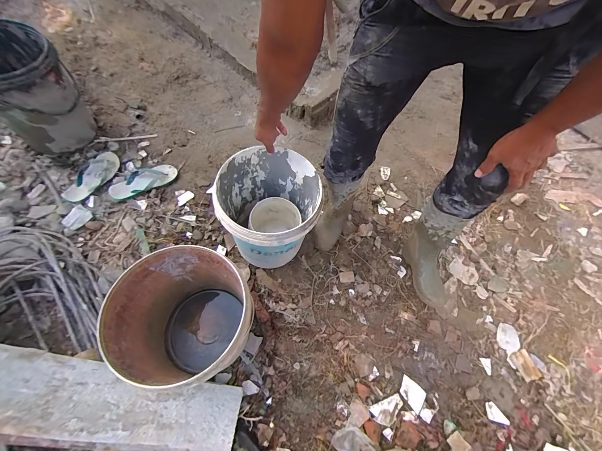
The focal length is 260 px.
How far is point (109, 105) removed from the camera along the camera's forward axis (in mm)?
1313

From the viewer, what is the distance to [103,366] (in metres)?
0.668

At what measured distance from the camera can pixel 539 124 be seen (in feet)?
1.378

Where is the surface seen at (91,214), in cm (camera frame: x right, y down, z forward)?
(-80.4, -4.2, 99.4)

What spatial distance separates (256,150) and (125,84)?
1131mm

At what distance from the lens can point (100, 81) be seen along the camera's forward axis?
1397mm

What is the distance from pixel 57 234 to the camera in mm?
935

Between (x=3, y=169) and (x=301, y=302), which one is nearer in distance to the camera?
(x=301, y=302)

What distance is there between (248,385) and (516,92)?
1.004m

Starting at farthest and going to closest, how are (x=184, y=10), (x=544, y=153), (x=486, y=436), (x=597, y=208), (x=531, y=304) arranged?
(x=184, y=10) → (x=597, y=208) → (x=531, y=304) → (x=486, y=436) → (x=544, y=153)

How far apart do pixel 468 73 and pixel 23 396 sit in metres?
1.198

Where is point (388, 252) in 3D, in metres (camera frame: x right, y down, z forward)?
(0.356, 0.112, 1.048)

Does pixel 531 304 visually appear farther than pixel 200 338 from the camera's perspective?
Yes

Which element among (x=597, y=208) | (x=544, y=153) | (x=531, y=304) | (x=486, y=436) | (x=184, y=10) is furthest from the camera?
(x=184, y=10)

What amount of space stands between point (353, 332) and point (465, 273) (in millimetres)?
526

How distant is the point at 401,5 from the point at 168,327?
3.269 ft

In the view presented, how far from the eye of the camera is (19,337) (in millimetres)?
811

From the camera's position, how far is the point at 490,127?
1.677 ft

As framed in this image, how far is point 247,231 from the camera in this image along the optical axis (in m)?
0.670

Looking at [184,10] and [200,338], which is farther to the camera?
[184,10]

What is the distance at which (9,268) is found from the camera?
0.821 m

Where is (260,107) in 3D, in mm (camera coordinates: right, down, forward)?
(-88, -257, 560)

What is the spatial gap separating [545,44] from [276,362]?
993 mm
